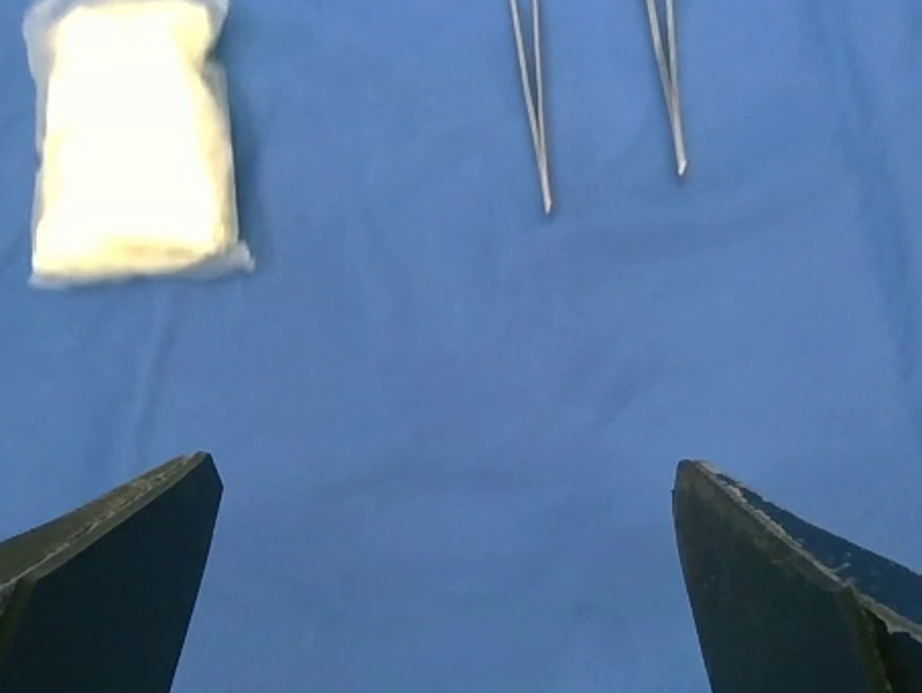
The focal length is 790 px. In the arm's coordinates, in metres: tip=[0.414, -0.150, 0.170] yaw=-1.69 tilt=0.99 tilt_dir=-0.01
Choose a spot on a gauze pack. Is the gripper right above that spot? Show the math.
Gauze pack: at (133, 116)
Spot straight below the gripper: (521, 469)
Error right in the picture ≈ -0.143 m
Error up in the picture ≈ 0.130 m
Picture right, in the arm's axes = (cos(yaw), sin(yaw)) = (cos(-1.69), sin(-1.69)) = (-0.119, -0.993)
Picture up, in the arm's axes = (-sin(yaw), cos(yaw)) = (0.993, -0.119)
Move = error right × picture right + error up × picture up = -0.143 × (-0.119, -0.993) + 0.130 × (0.993, -0.119) = (0.146, 0.127) m
Target = tip + move = (0.414, -0.150) + (0.146, 0.127) = (0.560, -0.023) m
Distance to move = √(0.146² + 0.127²) = 0.194 m
Lined up (within 0.02 m)? 0.194 ≥ 0.02, so no
